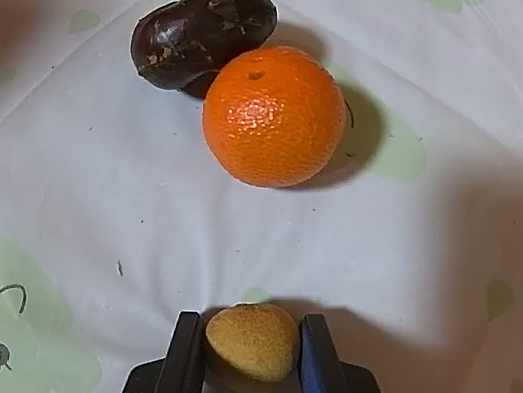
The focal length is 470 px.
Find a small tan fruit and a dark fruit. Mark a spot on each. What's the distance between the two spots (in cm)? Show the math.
Small tan fruit: pixel (252, 344), depth ≈ 10.7 cm
Dark fruit: pixel (201, 37), depth ≈ 12.3 cm
Offset in the image plane ≈ 8.1 cm
Depth offset = 12.3 - 10.7 = 1.6 cm
Total distance = √(offset in the image plane² + depth offset²) = √(8.1² + 1.6²) = 8.3 cm
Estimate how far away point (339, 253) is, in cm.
13.5
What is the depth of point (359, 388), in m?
0.090
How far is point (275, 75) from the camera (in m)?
0.117
